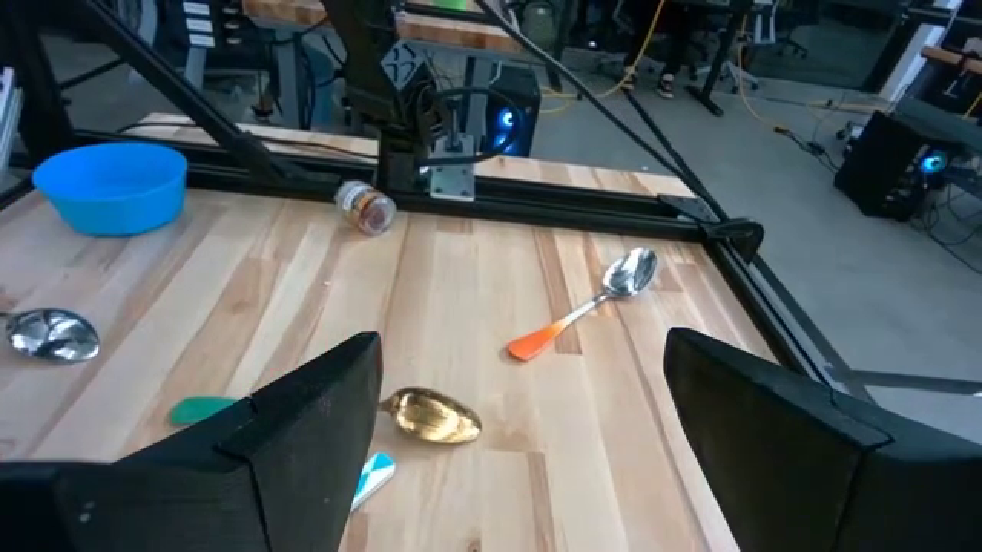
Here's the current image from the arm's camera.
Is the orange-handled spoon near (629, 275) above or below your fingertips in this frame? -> above
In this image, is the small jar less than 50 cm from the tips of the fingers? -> yes
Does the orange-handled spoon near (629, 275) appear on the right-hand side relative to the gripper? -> yes
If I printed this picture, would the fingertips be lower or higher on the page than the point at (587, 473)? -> higher
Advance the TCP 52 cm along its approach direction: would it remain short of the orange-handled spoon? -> no
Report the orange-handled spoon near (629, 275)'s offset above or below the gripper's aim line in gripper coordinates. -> down: 11.6 cm
